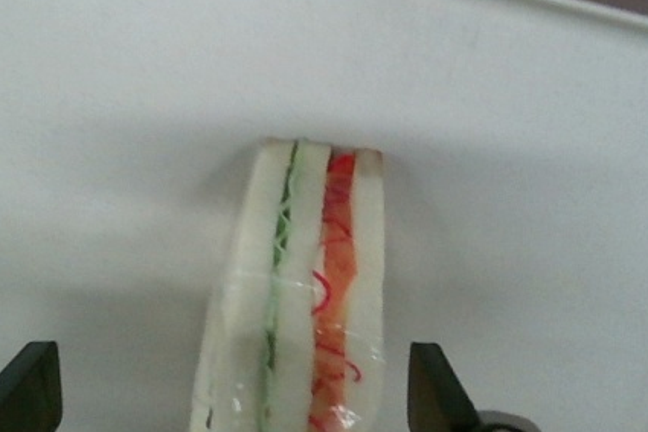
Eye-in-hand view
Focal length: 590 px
How should I move, left or right, to get my gripper in line with the plastic-wrapped sandwich seen at x=287, y=383? right
What's the left-right separation from the fingertips to the tray seen at x=60, y=55? left by 7.1 cm
fingertips to the tray seen at x=60, y=55, forward component along the gripper's pointing direction only? around 7.2 cm
up or down, tool frame, gripper line to the tray seen at x=60, y=55, how far up by 8.1 cm
